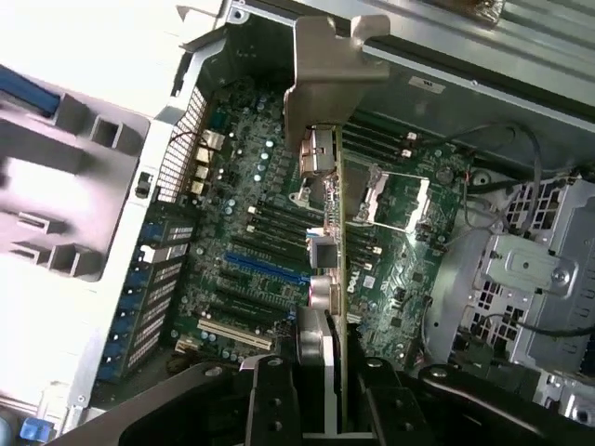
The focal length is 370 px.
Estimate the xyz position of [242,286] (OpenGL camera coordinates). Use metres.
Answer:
(-0.063, -0.068, -0.424)

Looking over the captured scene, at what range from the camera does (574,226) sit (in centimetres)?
35.7

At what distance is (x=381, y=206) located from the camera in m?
0.424

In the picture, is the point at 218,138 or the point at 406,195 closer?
the point at 218,138

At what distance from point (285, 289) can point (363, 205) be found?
0.132m

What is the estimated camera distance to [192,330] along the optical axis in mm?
423

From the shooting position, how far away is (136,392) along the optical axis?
314mm

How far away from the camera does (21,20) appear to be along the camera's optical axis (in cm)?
43.5

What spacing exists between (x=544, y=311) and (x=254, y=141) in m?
0.351

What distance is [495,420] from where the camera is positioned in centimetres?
8.4

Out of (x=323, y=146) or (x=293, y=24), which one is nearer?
(x=323, y=146)

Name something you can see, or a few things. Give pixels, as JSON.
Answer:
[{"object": "bracket", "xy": [325, 74]}, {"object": "gpu", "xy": [337, 242]}]

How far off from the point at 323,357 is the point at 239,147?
34.2cm

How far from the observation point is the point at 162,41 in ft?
1.438

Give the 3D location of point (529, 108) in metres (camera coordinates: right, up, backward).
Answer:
(0.182, 0.093, -0.283)

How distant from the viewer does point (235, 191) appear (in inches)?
16.65

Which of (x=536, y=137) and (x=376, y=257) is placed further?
(x=376, y=257)

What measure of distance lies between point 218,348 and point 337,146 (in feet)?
1.176
